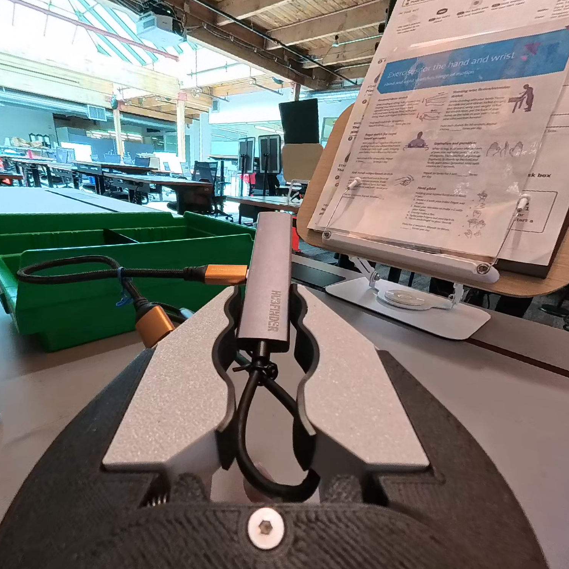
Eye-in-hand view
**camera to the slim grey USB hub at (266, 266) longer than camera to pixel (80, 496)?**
Yes.

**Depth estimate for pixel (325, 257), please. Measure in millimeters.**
4084 millimeters.

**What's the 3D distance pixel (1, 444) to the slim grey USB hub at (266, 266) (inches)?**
8.3 inches.

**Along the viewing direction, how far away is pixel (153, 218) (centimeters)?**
51.7 centimeters.

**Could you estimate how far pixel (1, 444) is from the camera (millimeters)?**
179 millimeters.

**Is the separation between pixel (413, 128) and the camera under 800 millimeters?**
Yes.

